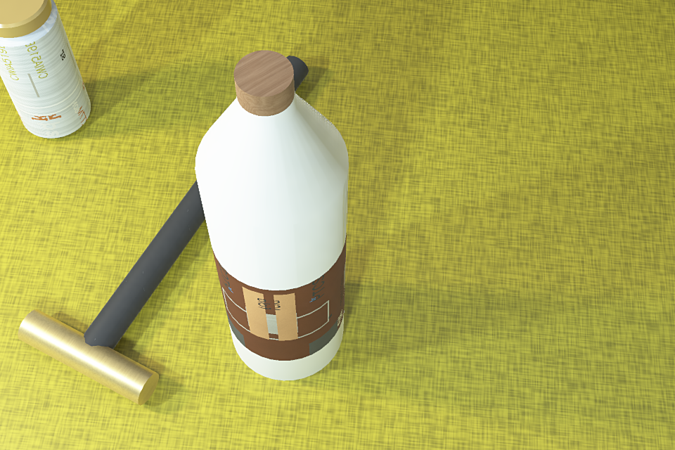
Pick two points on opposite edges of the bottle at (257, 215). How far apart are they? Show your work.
Physical span: about 8.4 cm
Edges: (204, 215), (346, 215)
Span in the image = 346 - 204 = 142 px
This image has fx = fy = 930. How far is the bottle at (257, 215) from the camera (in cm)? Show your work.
Distance from the camera = focal length * physical span / span in the image = 930 * 8.4 / 142 = 55.0 cm
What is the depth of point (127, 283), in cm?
72.7
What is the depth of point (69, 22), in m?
0.90
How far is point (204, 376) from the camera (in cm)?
71.6
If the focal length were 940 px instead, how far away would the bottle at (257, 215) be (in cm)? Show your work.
Distance from the camera = focal length * physical span / span in the image = 940 * 8.4 / 142 = 55.6 cm
